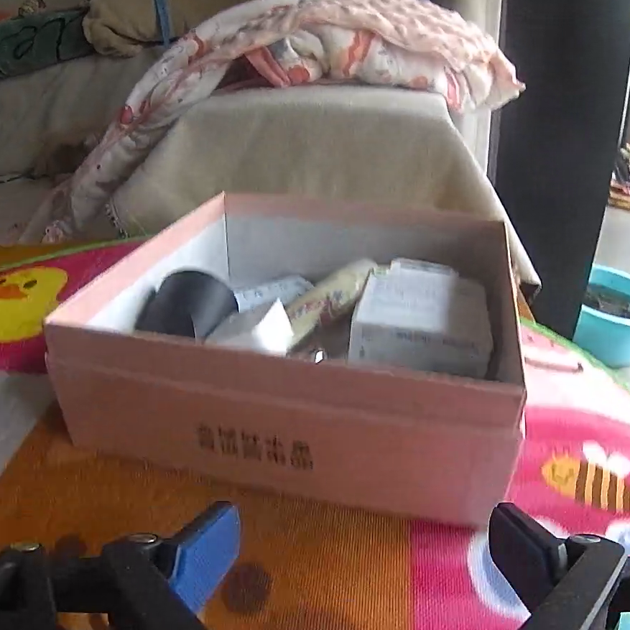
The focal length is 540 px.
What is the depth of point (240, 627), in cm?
16.7
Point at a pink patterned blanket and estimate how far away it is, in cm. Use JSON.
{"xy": [356, 39], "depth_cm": 42.5}
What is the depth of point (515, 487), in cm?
22.6
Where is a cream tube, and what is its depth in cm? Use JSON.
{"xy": [330, 292], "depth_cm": 31.8}
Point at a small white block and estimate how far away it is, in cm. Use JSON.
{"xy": [257, 330], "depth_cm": 23.7}
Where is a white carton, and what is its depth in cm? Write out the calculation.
Location: (420, 320)
Endpoints: (355, 307), (489, 326)
Apparent size = √((489 − 355)² + (326 − 307)²) = 135 px
Physical size ≈ 6.7 cm
Depth = focal length × physical size ÷ apparent size = 540 × 6.7 ÷ 135 = 26.8 cm
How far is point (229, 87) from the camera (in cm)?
45.4
